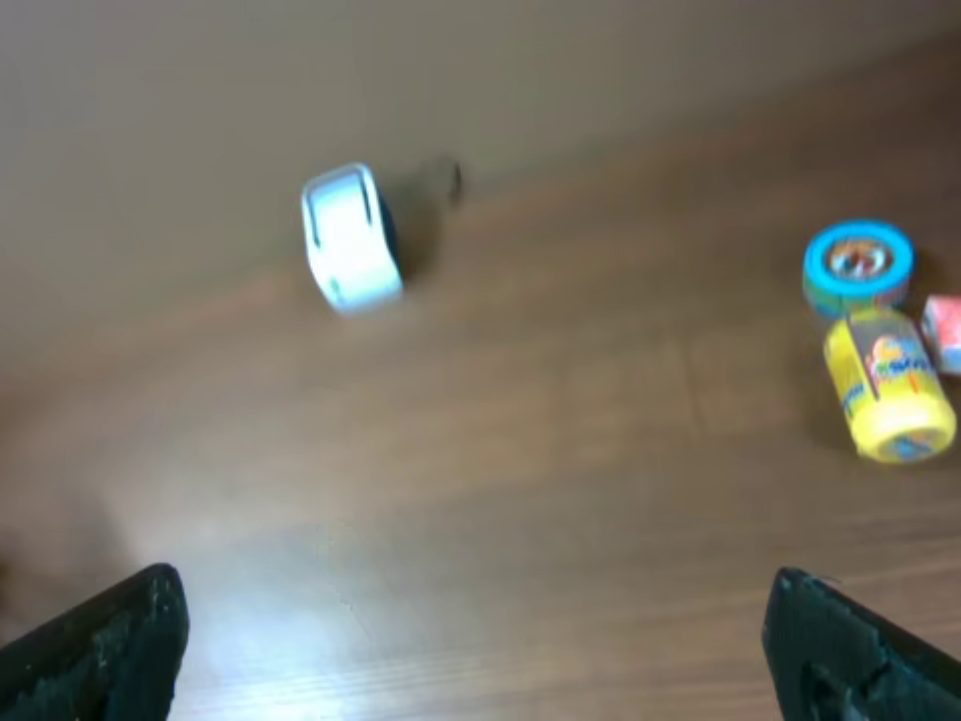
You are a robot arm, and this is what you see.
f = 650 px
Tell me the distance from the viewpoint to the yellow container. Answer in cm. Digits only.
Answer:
39.1
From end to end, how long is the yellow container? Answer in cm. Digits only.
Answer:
10.2
